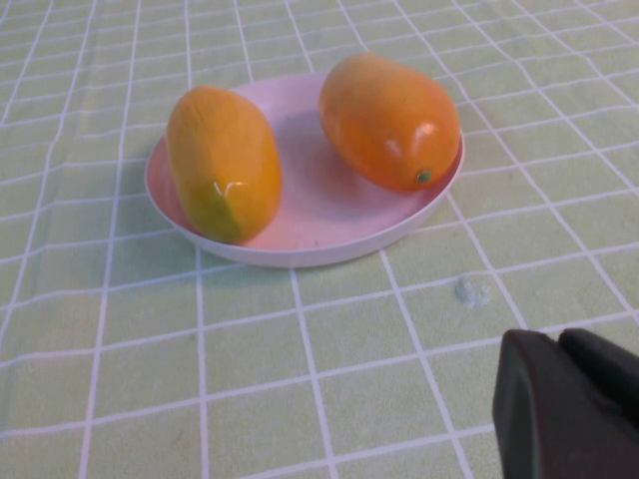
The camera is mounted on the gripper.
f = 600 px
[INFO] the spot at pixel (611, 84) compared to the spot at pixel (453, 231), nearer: the spot at pixel (453, 231)
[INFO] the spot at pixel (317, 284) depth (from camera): 317 mm
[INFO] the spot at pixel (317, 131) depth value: 425 mm
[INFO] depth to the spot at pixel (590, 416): 79 mm
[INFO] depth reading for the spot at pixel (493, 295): 299 mm
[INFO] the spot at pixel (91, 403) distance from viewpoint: 276 mm
